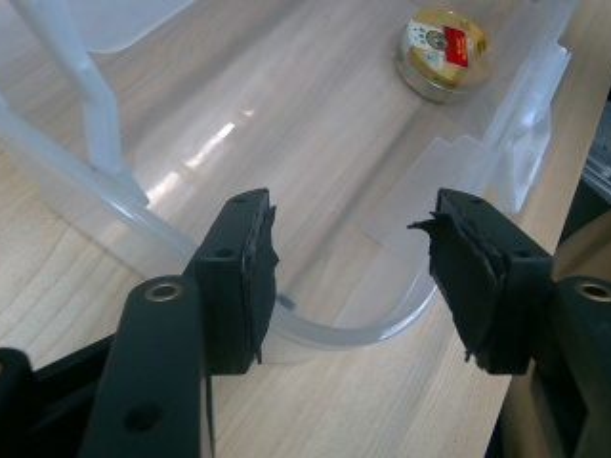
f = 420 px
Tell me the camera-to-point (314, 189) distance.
25 cm

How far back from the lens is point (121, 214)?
12 cm

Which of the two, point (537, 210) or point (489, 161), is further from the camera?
point (537, 210)

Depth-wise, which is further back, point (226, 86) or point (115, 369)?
point (226, 86)

